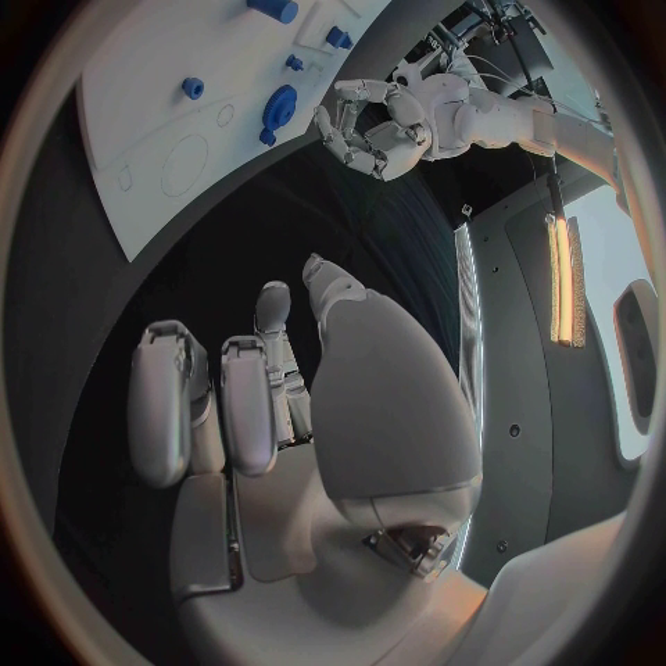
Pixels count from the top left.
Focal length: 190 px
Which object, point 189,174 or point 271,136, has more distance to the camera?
point 271,136

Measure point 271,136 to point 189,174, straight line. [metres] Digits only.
0.152

